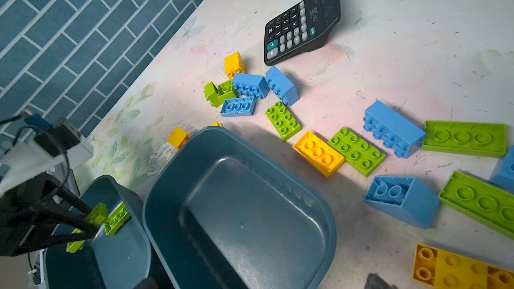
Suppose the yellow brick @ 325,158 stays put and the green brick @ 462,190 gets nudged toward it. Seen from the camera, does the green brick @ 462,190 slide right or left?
left

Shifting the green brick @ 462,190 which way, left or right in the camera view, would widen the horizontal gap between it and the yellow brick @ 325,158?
right

